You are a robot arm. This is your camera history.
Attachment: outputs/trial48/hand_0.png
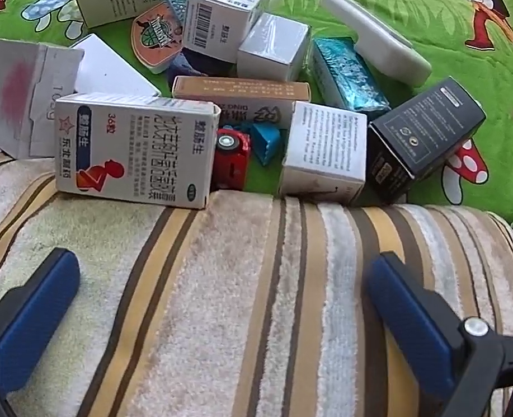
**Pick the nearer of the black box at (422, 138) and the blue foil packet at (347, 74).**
I'd say the black box.

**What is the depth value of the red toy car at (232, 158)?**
17.3 cm.

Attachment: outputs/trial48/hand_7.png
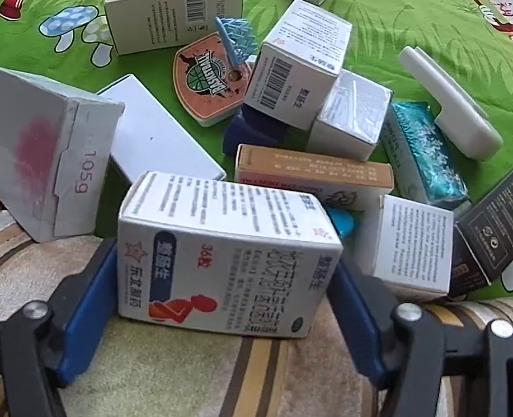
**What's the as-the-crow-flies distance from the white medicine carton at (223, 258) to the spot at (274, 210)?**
Straight line: 2.5 cm.

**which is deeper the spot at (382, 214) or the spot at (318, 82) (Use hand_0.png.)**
That's the spot at (318, 82).

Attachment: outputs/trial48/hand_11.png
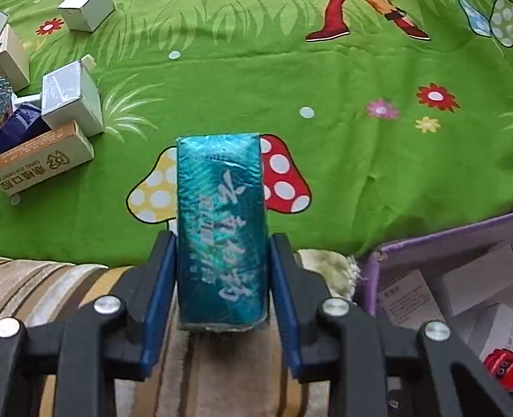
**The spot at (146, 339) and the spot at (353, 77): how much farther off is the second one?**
Around 16.6 cm, I think.

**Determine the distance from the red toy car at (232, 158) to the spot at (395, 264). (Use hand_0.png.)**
Somewhere around 10.2 cm.

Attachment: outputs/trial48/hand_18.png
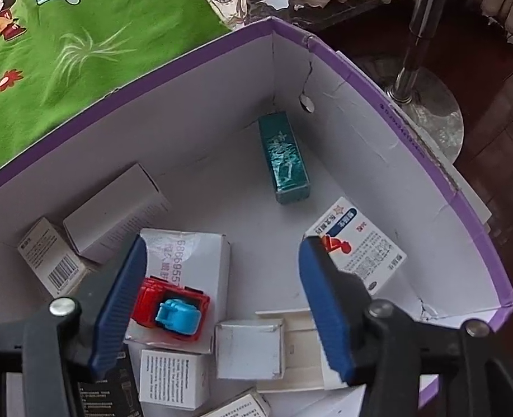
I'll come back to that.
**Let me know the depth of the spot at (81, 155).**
The spot at (81, 155) sits about 22.4 cm away.

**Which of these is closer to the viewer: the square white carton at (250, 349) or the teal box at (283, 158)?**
That would be the square white carton.

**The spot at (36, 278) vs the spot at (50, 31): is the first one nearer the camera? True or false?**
False

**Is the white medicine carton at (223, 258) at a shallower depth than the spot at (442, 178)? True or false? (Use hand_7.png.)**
True

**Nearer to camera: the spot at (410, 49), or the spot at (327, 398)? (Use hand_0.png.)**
The spot at (327, 398) is closer.

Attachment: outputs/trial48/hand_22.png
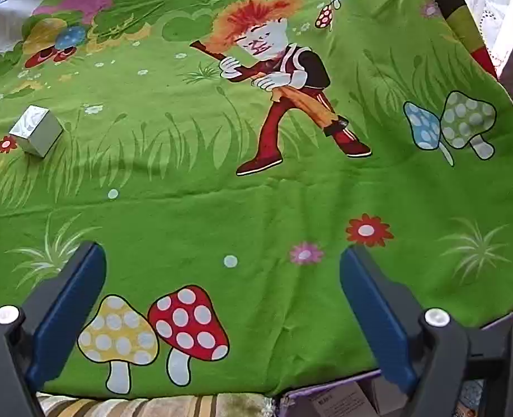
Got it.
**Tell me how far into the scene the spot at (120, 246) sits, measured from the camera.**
Around 26.5 cm.

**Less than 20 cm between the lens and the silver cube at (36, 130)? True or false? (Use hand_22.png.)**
False

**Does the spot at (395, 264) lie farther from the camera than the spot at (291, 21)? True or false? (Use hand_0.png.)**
False

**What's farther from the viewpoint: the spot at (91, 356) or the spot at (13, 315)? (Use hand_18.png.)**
I'd go with the spot at (13, 315).

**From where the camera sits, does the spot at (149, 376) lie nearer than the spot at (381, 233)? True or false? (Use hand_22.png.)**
True

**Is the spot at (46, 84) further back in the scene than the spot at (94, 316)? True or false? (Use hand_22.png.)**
True

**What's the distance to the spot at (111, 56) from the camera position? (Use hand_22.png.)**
Roughly 39.8 cm.

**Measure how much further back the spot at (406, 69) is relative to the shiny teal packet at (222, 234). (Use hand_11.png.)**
The spot at (406, 69) is farther by 12.7 cm.

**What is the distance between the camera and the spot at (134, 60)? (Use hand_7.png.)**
I'd say 22.4 cm.

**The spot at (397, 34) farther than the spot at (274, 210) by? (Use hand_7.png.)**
It's 13.7 cm deeper.

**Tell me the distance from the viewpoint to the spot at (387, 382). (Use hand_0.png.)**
It's about 8.7 cm away.

